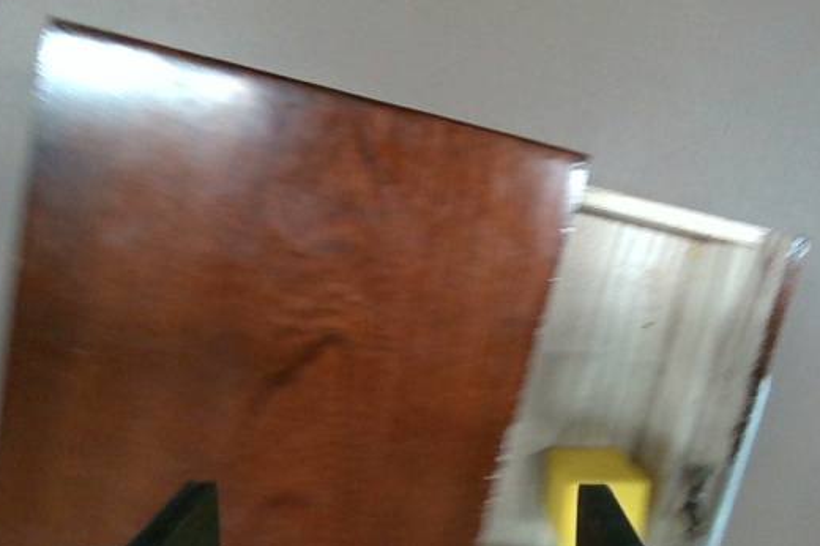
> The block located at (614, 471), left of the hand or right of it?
right
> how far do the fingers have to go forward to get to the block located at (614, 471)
~220 millimetres
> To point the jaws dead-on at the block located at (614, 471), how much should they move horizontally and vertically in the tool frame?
124 millimetres to the right, 76 millimetres down
